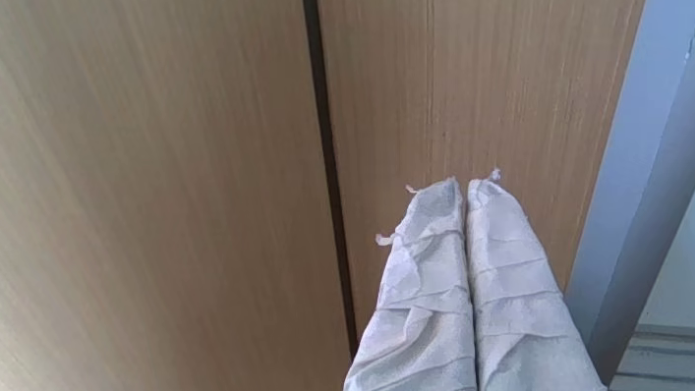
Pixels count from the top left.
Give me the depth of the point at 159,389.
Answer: 60.3 centimeters.
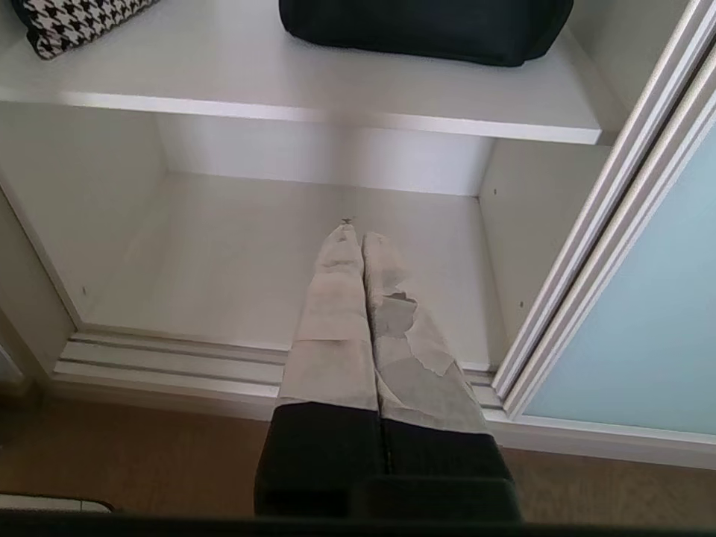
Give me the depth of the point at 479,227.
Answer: 108.3 centimeters.
